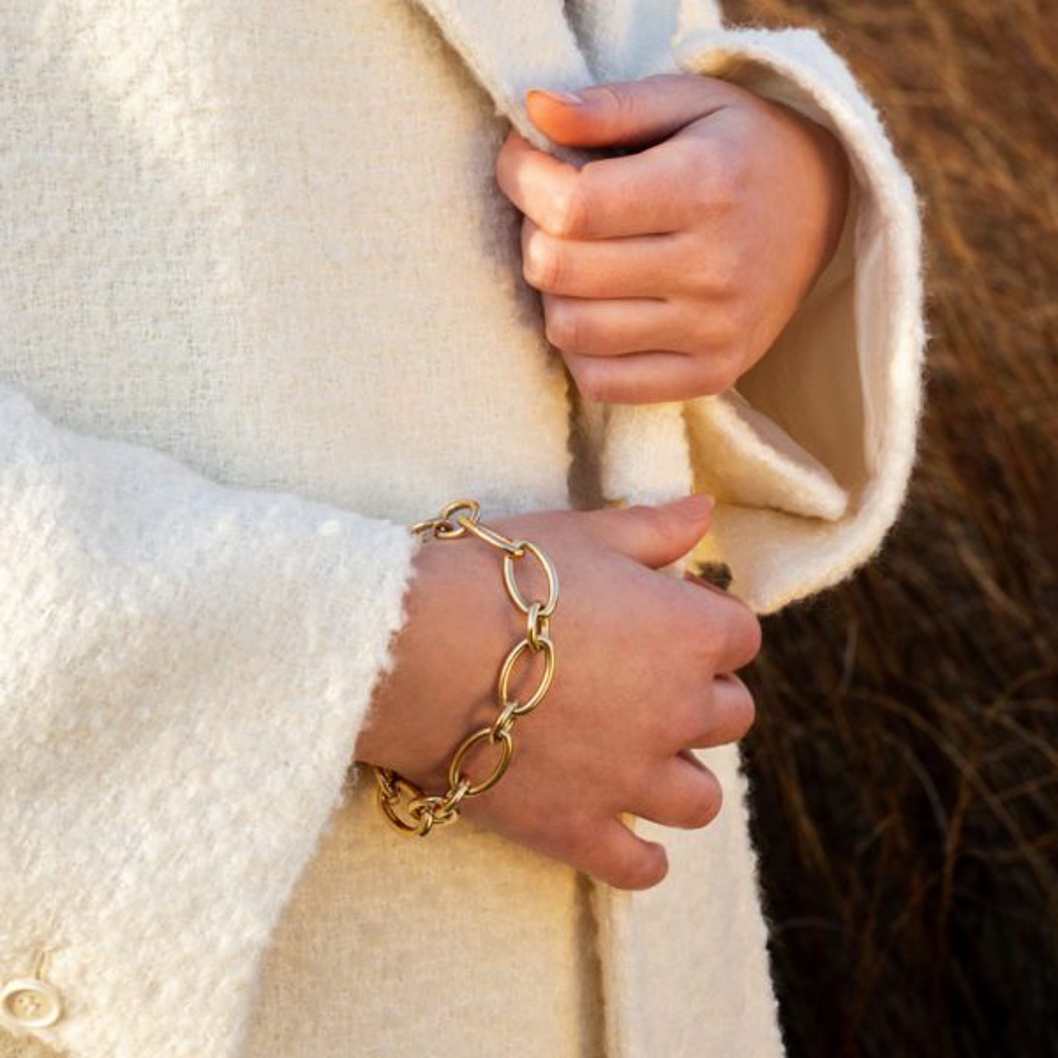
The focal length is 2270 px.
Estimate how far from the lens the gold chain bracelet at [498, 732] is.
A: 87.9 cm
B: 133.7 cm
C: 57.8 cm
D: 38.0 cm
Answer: C
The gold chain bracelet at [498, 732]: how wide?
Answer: 1.1 cm
